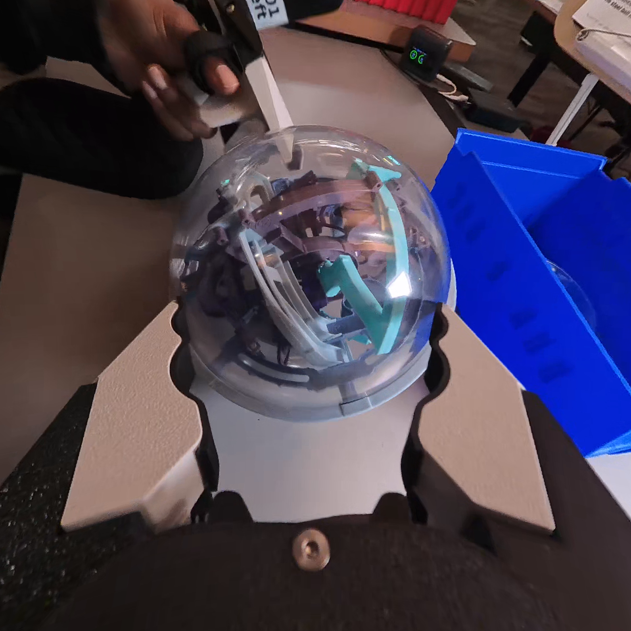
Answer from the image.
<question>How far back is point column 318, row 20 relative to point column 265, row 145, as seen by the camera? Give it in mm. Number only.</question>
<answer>454</answer>
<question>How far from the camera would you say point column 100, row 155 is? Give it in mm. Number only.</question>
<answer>286</answer>
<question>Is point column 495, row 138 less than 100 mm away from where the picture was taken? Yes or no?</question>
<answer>No.</answer>
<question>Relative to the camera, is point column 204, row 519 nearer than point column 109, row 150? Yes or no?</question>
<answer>Yes.</answer>
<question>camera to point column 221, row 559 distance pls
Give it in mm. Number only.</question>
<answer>47</answer>
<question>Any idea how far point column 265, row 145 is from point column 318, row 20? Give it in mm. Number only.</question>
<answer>644</answer>
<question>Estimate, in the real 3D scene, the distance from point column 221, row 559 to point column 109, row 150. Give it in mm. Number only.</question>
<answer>351</answer>
